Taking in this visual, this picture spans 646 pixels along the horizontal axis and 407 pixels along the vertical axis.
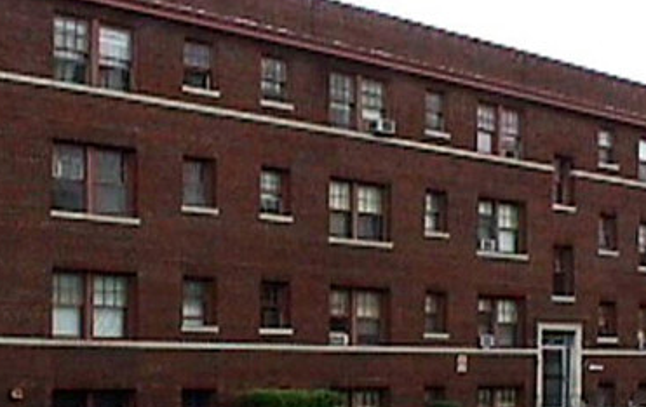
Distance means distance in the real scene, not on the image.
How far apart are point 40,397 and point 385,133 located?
46.5 ft

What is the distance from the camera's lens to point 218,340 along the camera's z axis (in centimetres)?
4016

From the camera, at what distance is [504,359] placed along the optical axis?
164 feet

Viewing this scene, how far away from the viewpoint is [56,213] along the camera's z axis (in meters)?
36.4

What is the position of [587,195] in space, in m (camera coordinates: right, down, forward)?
(8.55, -0.25, 54.70)

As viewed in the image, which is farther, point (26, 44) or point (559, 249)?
point (559, 249)

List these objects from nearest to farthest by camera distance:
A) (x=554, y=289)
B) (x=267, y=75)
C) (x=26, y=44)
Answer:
(x=26, y=44)
(x=267, y=75)
(x=554, y=289)

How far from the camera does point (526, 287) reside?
2027 inches

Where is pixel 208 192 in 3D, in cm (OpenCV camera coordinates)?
(-277, -27, 4043)

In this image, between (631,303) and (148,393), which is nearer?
(148,393)

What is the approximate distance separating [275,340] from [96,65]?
28.7 feet

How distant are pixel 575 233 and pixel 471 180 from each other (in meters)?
6.42

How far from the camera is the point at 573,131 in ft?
177

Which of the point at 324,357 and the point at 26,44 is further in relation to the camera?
the point at 324,357

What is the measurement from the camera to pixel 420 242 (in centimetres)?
4703

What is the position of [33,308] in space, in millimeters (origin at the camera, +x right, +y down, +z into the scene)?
(-6179, 2252, 35636)

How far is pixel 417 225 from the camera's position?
46.9 metres

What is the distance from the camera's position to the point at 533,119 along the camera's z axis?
5207 cm

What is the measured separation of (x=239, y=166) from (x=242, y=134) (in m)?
0.79

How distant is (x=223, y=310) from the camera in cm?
4043

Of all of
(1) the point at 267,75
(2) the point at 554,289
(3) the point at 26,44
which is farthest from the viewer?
(2) the point at 554,289

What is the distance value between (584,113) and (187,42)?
60.6 feet

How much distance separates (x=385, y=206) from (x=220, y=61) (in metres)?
7.62
